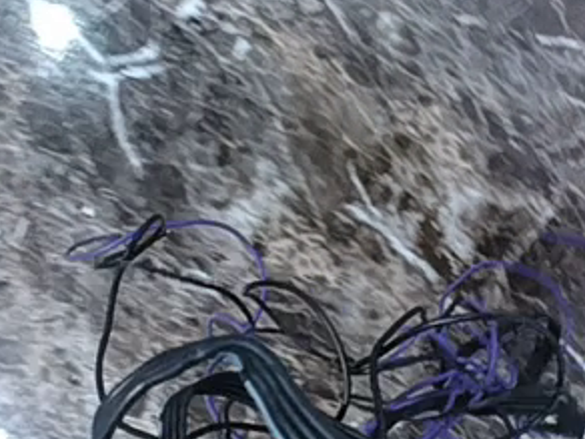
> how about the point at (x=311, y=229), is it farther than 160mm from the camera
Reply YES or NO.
YES
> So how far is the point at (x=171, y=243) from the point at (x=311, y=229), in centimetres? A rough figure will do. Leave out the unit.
6
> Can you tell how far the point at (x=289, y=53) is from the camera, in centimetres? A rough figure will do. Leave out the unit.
29
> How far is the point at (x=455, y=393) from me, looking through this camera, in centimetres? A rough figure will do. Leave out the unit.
27
